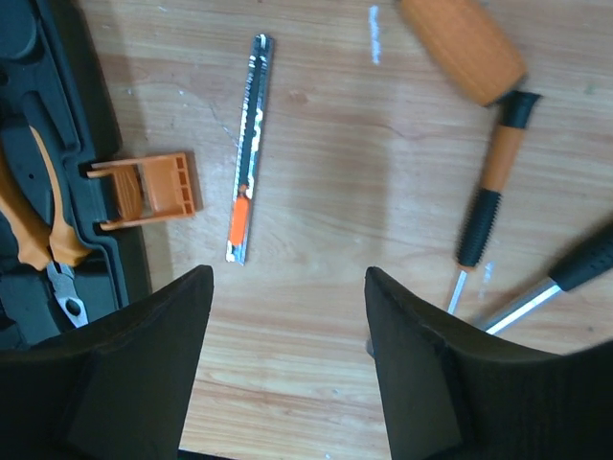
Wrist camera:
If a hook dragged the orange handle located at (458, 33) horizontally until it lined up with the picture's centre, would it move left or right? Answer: left
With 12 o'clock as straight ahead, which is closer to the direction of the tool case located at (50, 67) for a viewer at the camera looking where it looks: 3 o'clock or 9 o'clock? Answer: 9 o'clock
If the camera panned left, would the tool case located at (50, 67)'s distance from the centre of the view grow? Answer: no
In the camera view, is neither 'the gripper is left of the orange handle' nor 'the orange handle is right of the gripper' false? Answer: yes
